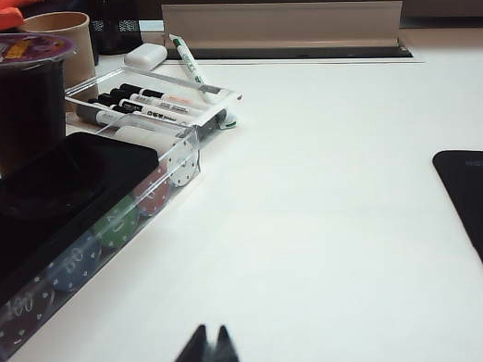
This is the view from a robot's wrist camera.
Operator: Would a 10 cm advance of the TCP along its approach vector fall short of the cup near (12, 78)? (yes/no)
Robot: Yes.
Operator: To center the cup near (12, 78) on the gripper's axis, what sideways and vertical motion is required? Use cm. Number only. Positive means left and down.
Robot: +14.9, +0.0
